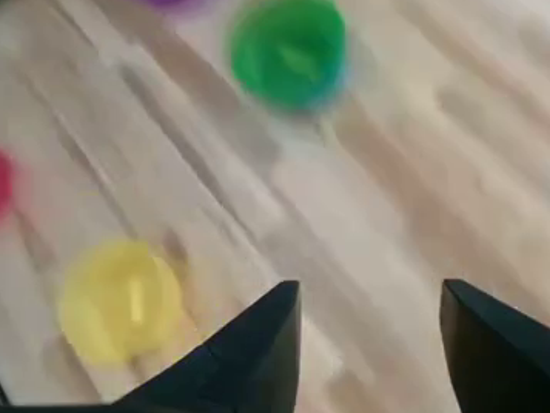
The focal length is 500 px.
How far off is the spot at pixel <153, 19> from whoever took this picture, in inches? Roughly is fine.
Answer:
24 in.
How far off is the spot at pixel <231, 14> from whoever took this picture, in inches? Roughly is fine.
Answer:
23 in.
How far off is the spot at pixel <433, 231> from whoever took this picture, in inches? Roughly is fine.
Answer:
18 in.
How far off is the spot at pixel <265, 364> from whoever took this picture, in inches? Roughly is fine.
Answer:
3 in.
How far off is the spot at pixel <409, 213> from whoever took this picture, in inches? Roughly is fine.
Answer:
18 in.
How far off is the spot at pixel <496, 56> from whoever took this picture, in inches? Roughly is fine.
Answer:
18 in.
